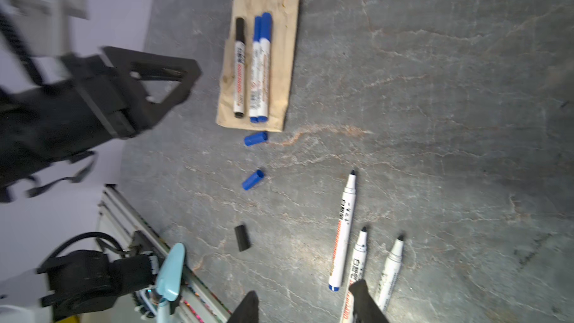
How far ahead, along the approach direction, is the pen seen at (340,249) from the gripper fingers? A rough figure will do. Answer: Approx. 0.11 m.
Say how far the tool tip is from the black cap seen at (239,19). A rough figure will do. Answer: Approximately 0.37 m.
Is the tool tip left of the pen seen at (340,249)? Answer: Yes.
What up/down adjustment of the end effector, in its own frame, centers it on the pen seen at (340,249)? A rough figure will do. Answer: Down 0.08 m.
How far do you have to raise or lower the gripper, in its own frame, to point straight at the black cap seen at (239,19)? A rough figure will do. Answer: Up 0.15 m.
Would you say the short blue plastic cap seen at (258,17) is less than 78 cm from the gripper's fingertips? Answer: Yes.
